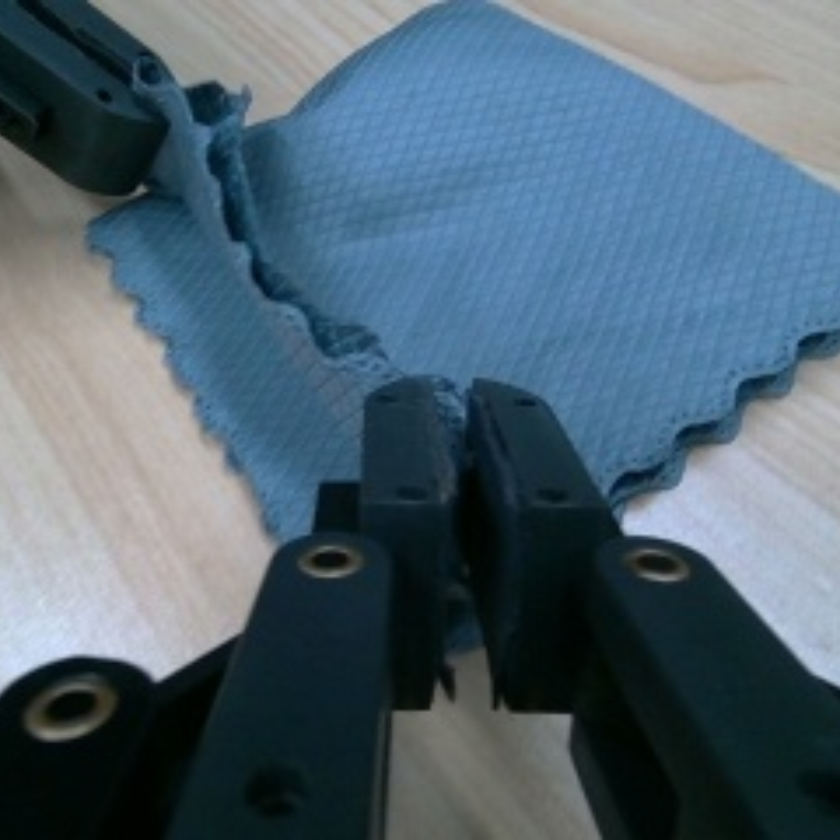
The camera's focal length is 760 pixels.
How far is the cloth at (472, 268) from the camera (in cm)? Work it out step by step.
Actual size ≈ 12.2 cm
Endpoints: (168, 350), (807, 179)
Apparent size = sqrt((807 - 168)^2 + (350 - 179)^2) = 661 px
Distance from the camera = focal length * actual size / apparent size = 760 * 12.2 / 661 = 14.0 cm
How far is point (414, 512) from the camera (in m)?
0.07
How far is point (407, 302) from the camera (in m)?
0.14
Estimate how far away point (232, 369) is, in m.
0.13
